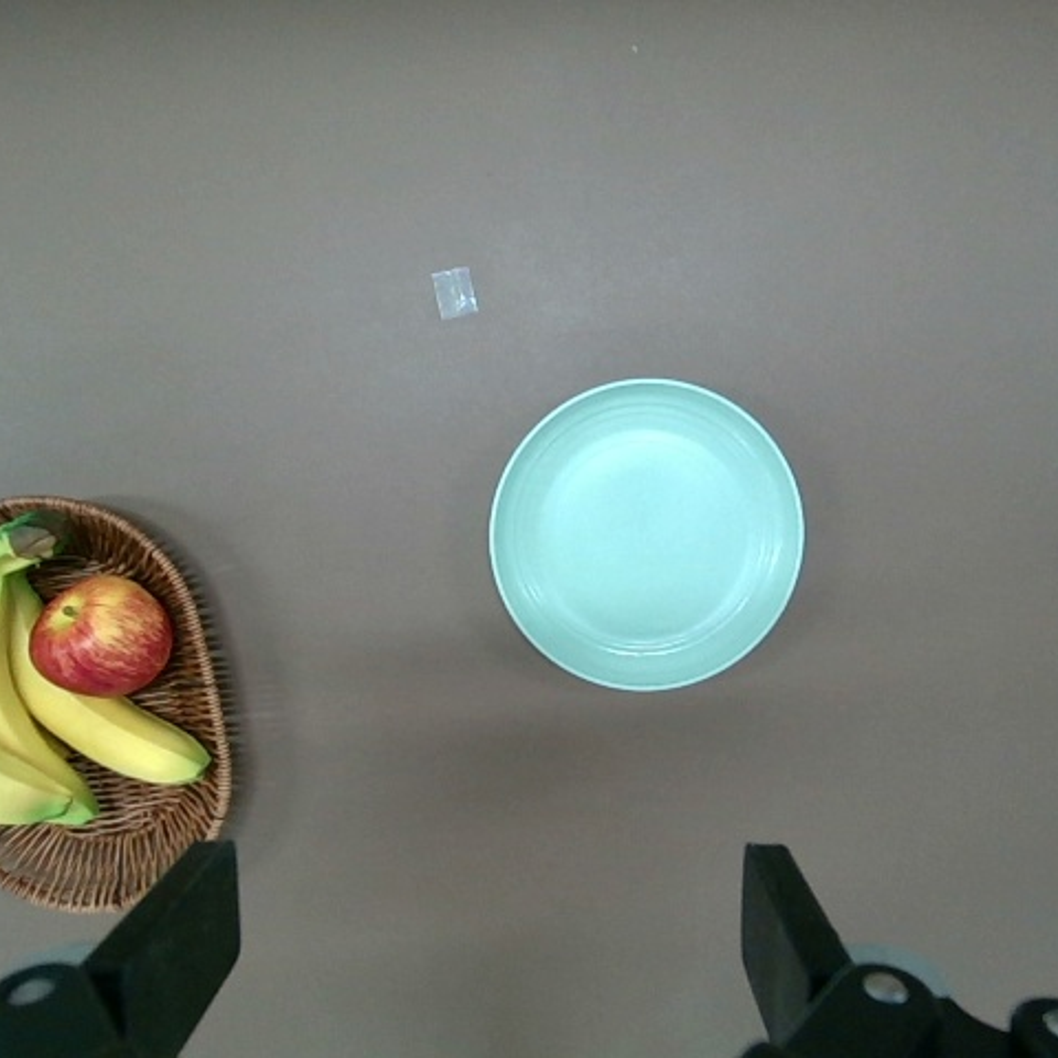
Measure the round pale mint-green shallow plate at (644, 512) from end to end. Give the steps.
True size ≈ 19.7 cm
Edges: (490, 535), (803, 535)
Size in pixels = 803 - 490 = 313 px
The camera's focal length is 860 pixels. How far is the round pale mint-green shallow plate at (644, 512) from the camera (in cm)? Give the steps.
Depth = focal length · true size / size in pixels = 860 · 19.7 / 313 = 54.1 cm
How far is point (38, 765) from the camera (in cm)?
52.3
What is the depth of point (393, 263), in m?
0.545
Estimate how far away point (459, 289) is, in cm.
54.6
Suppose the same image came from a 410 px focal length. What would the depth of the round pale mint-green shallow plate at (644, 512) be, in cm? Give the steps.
Depth = focal length · true size / size in pixels = 410 · 19.7 / 313 = 25.8 cm
